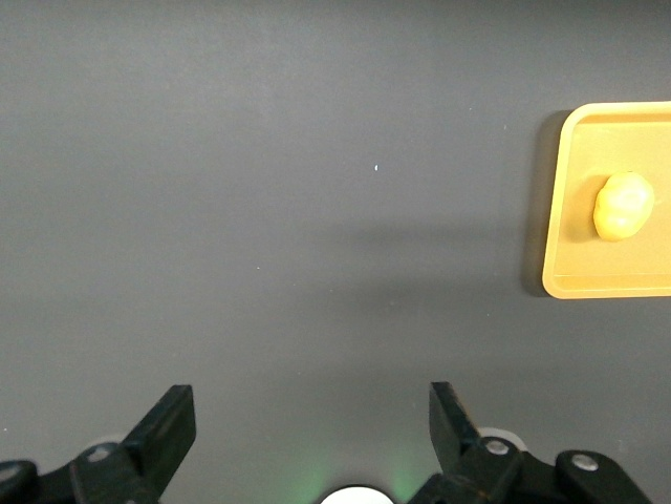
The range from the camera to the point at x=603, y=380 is 26 inches.
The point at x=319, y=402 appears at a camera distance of 26 inches.
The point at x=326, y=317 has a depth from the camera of 24 inches.
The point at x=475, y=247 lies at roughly 23 inches from the camera.
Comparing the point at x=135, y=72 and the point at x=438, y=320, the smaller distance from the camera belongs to the point at x=135, y=72.
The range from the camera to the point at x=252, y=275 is 23 inches.
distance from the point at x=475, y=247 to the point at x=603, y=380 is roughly 13 inches
